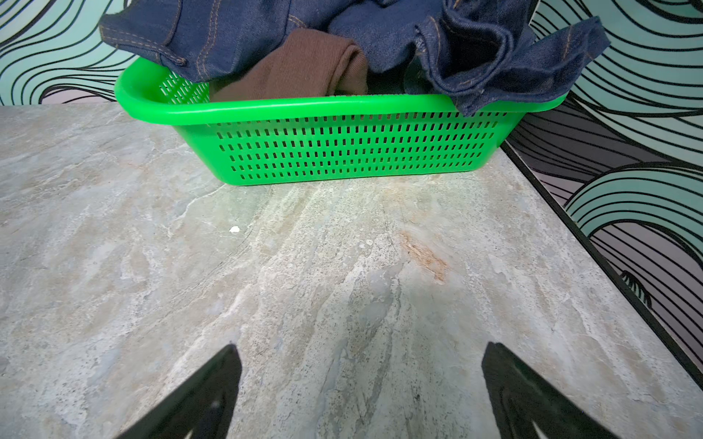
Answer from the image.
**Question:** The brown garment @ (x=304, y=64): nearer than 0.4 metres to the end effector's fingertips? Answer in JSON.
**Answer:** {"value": true}

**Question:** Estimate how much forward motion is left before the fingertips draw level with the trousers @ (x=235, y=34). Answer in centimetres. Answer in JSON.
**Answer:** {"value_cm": 19.5}

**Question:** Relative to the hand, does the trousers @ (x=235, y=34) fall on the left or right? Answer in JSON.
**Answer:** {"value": "left"}

